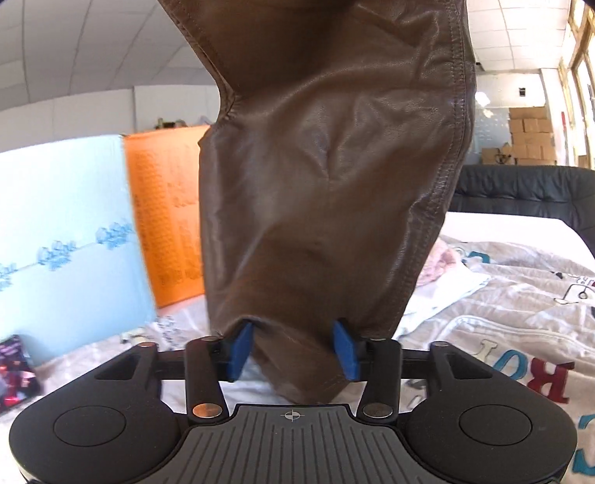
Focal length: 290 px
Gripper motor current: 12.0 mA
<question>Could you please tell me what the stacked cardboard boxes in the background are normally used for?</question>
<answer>Storing or shipping goods</answer>
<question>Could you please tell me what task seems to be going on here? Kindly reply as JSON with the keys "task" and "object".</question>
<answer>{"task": "holding up or moving an item with the gripper", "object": "brown leather-like item"}</answer>
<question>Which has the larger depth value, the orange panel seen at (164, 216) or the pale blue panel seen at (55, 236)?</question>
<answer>the orange panel</answer>
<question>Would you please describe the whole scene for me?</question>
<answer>A two-fingered gripper is at a piece of brown, leather-like material that hangs in the middle of the view. Below it is a surface covered with pale printed fabric, with a light blue box-like object and an orange one standing on the left. Further back there are a black padded seat or backrest, stacked cardboard boxes and windows along the right side.</answer>
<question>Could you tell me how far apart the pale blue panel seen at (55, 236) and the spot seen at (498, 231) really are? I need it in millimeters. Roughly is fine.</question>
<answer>around 771 mm</answer>
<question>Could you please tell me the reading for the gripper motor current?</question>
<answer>12.0 mA</answer>
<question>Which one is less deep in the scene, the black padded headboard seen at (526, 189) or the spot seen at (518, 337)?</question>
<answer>the spot seen at (518, 337)</answer>
